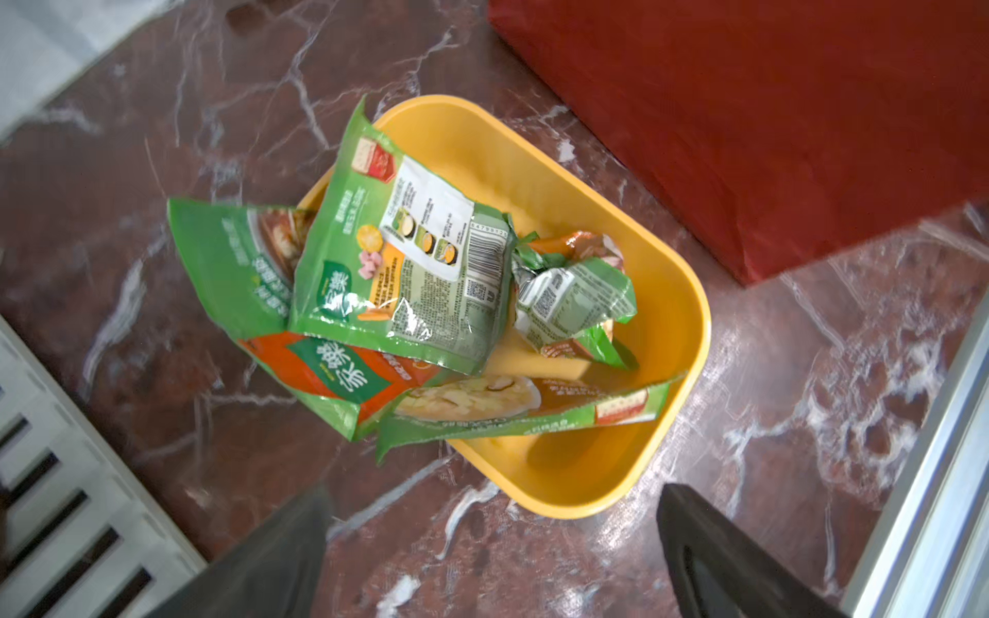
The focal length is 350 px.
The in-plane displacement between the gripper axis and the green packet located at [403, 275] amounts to 0.055 m to the left and 0.007 m up.
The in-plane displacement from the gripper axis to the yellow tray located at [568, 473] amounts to 0.049 m to the right and 0.103 m down.
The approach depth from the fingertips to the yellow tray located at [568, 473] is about 0.093 m.
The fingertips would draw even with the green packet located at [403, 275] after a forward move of 0.139 m.
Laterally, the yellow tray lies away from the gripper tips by 0.049 m to the right.
